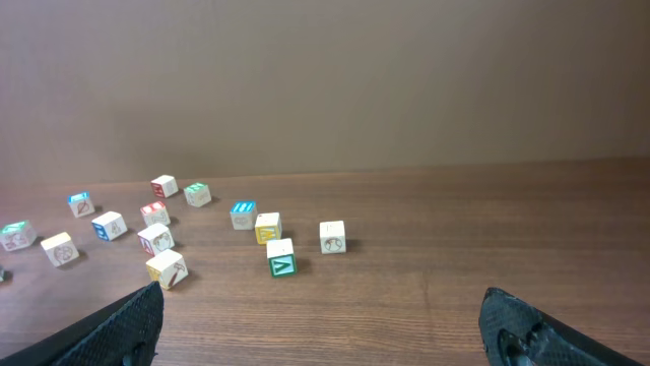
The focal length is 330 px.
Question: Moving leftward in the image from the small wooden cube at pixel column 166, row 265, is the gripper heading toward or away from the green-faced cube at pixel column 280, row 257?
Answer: Away from

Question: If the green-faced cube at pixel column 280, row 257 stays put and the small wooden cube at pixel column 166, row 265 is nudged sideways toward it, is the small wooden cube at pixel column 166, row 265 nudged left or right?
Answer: Right

